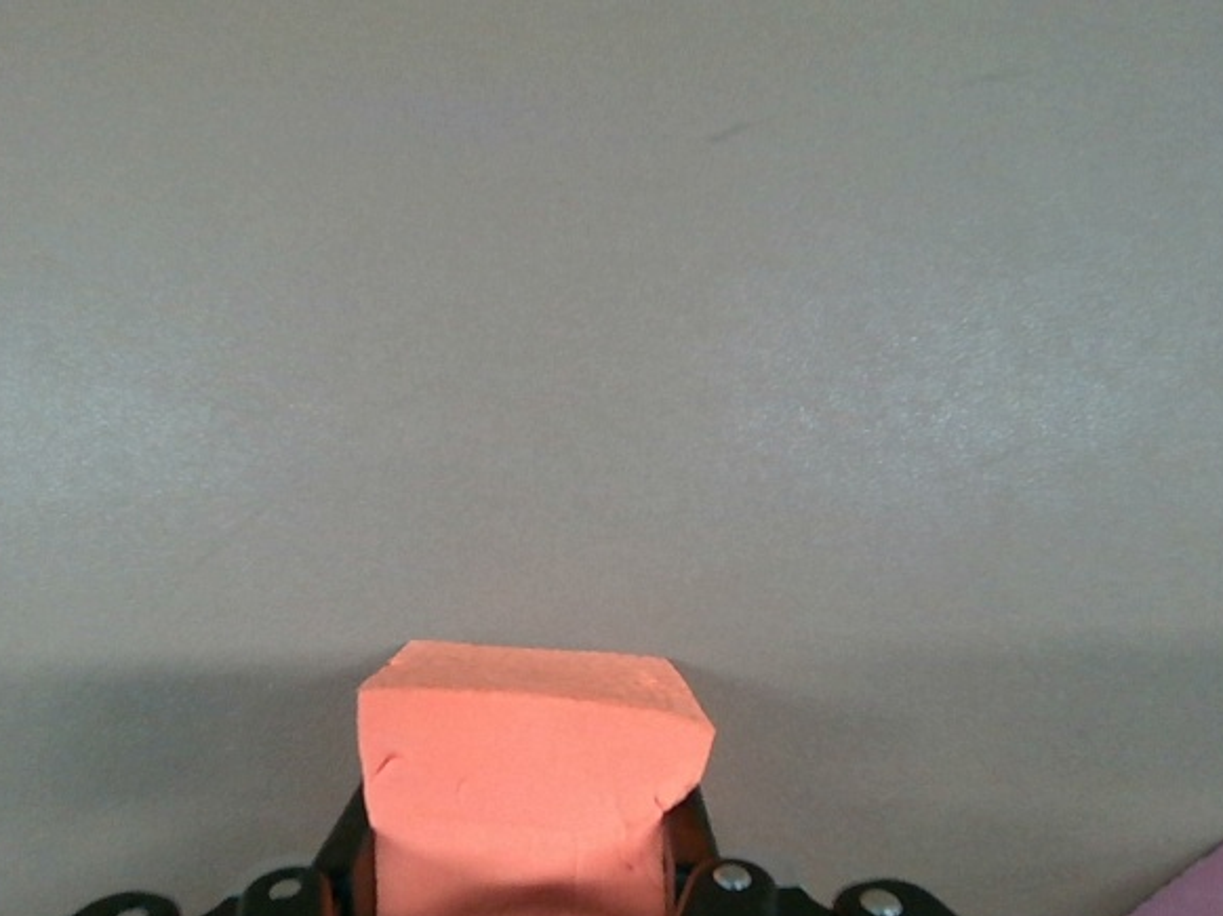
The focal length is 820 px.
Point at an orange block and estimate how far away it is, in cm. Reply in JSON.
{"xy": [525, 769], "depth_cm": 13.0}
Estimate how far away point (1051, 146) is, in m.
0.196
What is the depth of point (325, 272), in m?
0.202
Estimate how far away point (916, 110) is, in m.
0.198
